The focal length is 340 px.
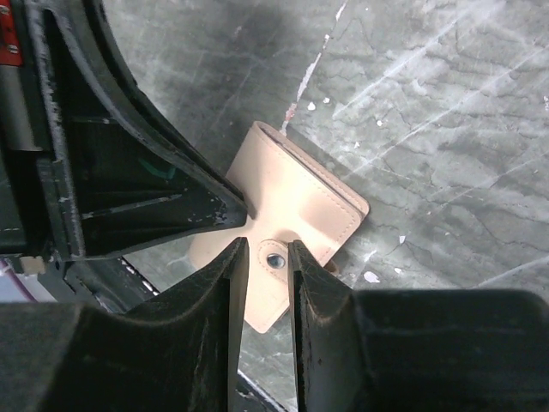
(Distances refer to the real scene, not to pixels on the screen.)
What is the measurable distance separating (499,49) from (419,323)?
14.2 centimetres

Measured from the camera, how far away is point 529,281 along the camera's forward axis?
147mm

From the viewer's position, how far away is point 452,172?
0.150m

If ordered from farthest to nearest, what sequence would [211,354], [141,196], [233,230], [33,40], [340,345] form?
[233,230] → [141,196] → [33,40] → [211,354] → [340,345]

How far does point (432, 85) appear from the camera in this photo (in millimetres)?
145

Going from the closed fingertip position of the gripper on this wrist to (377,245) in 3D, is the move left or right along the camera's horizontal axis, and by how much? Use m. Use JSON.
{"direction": "right", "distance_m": 0.054}

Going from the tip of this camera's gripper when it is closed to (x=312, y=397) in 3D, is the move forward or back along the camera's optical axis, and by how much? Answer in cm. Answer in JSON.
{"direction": "back", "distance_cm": 8.3}

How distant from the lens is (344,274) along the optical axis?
0.191 m

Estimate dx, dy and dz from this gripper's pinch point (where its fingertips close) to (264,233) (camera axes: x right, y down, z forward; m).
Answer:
(-0.006, -0.001, 0.038)

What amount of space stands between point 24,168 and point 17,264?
38mm

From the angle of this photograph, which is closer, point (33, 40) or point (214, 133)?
point (33, 40)

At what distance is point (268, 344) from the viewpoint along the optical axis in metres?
0.236

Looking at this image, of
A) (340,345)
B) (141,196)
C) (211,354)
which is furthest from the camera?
(141,196)

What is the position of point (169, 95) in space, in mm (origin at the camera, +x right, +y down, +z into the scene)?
(-72, -69, 216)

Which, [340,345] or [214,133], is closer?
[340,345]

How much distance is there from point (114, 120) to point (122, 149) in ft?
0.040

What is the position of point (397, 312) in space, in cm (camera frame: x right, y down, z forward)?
(1.1, 1.1, 3.2)

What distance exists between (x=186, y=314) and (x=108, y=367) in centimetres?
3.0

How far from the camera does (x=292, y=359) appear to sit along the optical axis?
228mm

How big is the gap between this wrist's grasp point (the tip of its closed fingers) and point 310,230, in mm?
29

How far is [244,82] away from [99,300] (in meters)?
0.259

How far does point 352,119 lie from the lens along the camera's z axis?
165mm

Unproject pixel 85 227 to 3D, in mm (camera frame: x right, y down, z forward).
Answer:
(-80, 10, 138)

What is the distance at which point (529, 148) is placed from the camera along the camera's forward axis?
0.135 m

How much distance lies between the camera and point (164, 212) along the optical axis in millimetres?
153

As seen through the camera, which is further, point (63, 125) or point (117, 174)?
point (117, 174)

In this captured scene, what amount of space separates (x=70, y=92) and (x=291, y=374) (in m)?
0.212
